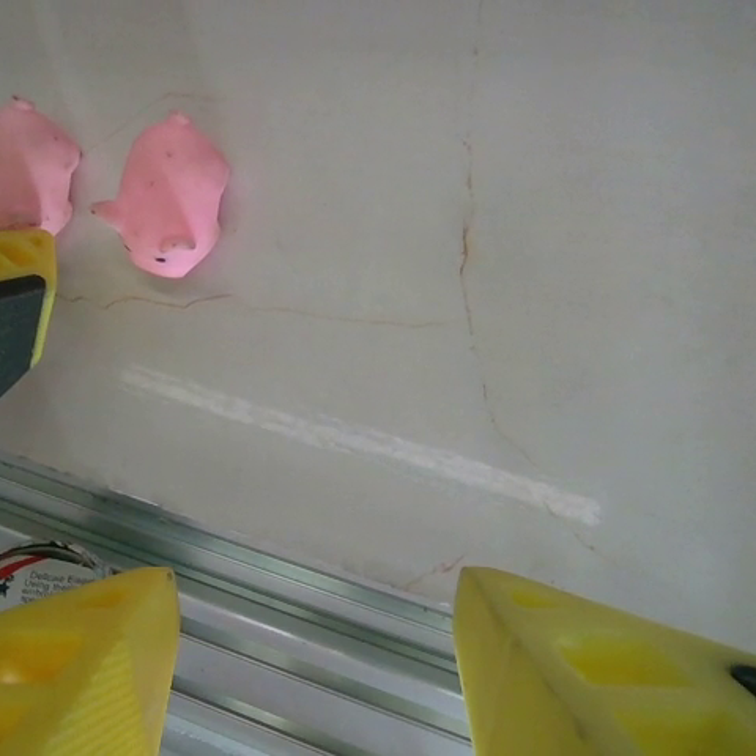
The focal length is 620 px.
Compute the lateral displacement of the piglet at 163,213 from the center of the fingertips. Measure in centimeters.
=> Left 4.5 centimetres.
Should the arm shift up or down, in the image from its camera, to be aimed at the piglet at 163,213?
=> Up.
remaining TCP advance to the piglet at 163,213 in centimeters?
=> 11.2 centimetres.
